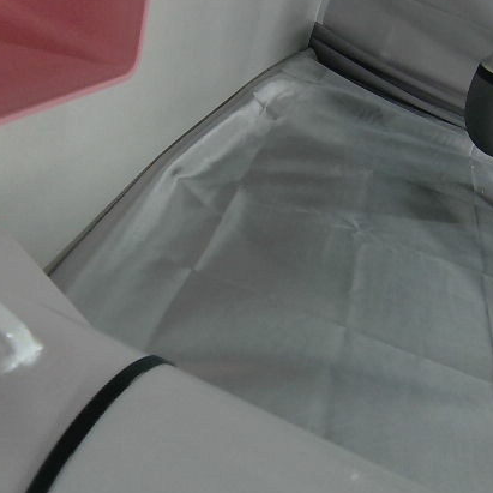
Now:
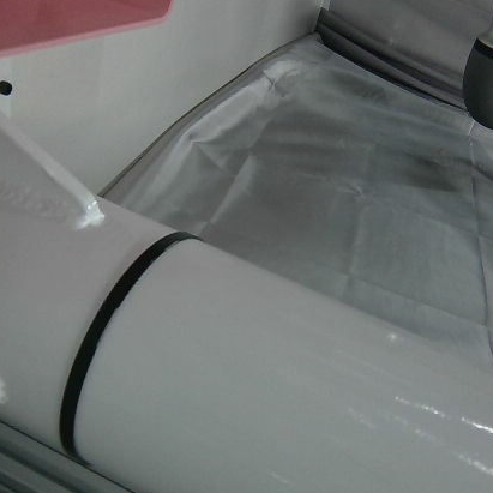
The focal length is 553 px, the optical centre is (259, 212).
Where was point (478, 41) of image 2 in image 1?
[481, 67]
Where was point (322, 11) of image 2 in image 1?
[315, 25]
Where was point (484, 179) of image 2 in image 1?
[486, 208]
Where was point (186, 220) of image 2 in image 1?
[169, 268]
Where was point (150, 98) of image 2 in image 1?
[128, 137]
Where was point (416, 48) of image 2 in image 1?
[414, 65]
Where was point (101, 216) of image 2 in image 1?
[38, 349]
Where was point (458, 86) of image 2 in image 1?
[459, 106]
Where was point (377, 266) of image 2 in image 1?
[375, 316]
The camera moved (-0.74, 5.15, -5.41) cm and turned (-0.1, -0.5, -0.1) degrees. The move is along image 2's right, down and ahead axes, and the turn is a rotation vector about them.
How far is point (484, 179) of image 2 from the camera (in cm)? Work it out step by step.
In image 1: (486, 208)
Lens distortion: small
Without the rotation = (486, 208) rotated by (0.1, 0.5, 0.1) degrees = (492, 207)
Parallax in y = 207 - 179 = 28 px
Pixels from centre = 207 - 212 = -5 px
Depth = (focal length * move down - pixels from centre * move ahead) / parallax = (553 * 5.15 - (-5) * (-5.41)) / 28 = (2847.95 - 27.05) / 28 = 2820.9 / 28 = 100.7 cm
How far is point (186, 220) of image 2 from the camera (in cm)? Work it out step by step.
In image 1: (169, 268)
Lens distortion: small
Without the rotation = (169, 268) rotated by (0.1, 0.5, 0.1) degrees = (174, 267)
Parallax in y = 267 - 220 = 47 px
Pixels from centre = 267 - 212 = 55 px
Depth = (focal length * move down - pixels from centre * move ahead) / parallax = (553 * 5.15 - 55 * (-5.41)) / 47 = (2847.95 - (-297.55)) / 47 = 3145.5 / 47 = 66.9 cm
